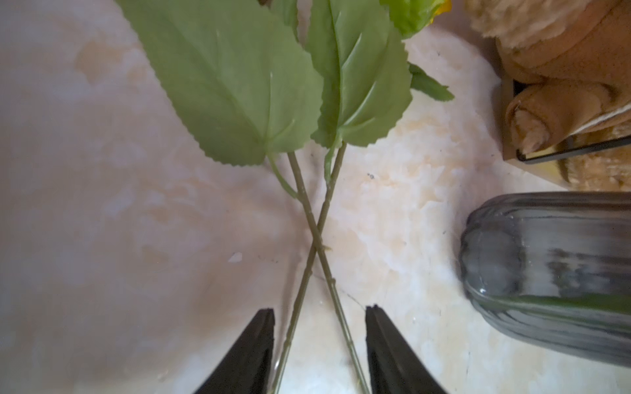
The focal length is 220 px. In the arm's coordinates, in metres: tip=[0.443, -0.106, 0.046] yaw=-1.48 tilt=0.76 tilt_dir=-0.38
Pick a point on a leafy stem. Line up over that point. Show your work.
Leafy stem: pixel (331, 289)
Spot straight below the gripper: (296, 301)
Gap right in the picture ≈ 0.020 m
Gap up in the picture ≈ 0.004 m
Picture right, in the arm's axes = (cos(yaw), sin(yaw)) = (cos(-1.48), sin(-1.48)) = (0.091, -0.996)
Picture up, in the arm's axes = (-sin(yaw), cos(yaw)) = (0.996, 0.091)
Move = gap right × picture right + gap up × picture up = 0.020 × (0.091, -0.996) + 0.004 × (0.996, 0.091) = (0.006, -0.020) m
New position = tip + move = (0.443, -0.106) + (0.006, -0.020) = (0.449, -0.126) m
Distance to move = √(0.006² + (-0.020)²) = 0.021 m
Lined up to begin with (within 0.02 m)? 0.021 ≥ 0.02, so no
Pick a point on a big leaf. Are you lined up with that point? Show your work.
Big leaf: pixel (240, 78)
Spot straight below the gripper: (296, 301)
Gap right in the picture ≈ -0.038 m
Gap up in the picture ≈ 0.096 m
Picture right, in the arm's axes = (cos(yaw), sin(yaw)) = (cos(-1.48), sin(-1.48)) = (0.091, -0.996)
Picture up, in the arm's axes = (-sin(yaw), cos(yaw)) = (0.996, 0.091)
Move = gap right × picture right + gap up × picture up = -0.038 × (0.091, -0.996) + 0.096 × (0.996, 0.091) = (0.092, 0.047) m
New position = tip + move = (0.443, -0.106) + (0.092, 0.047) = (0.535, -0.059) m
Distance to move = √(0.092² + 0.047²) = 0.103 m
Lined up (within 0.02 m)? 0.103 ≥ 0.02, so no
